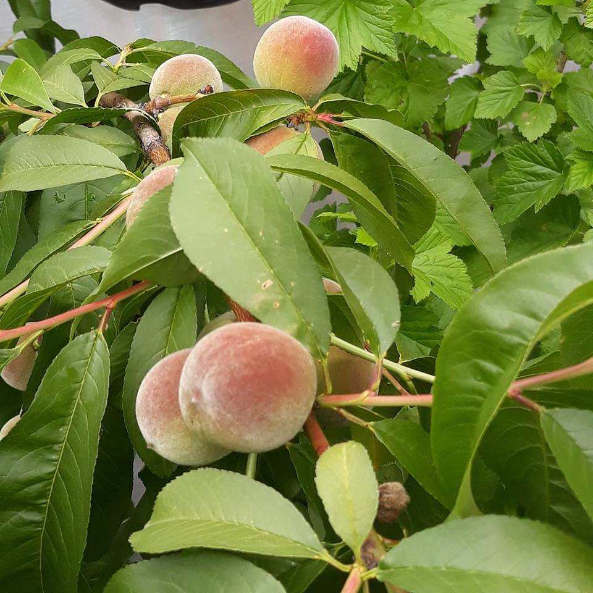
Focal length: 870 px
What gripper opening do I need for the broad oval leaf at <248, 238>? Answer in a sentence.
Width-wise, the broad oval leaf at <248, 238> comes in at 4.2 centimetres.

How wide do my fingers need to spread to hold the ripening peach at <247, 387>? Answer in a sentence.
The real width of the ripening peach at <247, 387> is roughly 5.0 centimetres.

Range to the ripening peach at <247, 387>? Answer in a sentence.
The range from the camera to the ripening peach at <247, 387> is 31.5 centimetres.

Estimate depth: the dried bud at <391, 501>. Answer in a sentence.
In this image, the depth of the dried bud at <391, 501> is roughly 34.0 centimetres.

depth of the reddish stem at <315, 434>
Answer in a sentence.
Along the camera's viewing axis, the reddish stem at <315, 434> is 34.8 centimetres out.

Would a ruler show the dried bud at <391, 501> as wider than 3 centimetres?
No

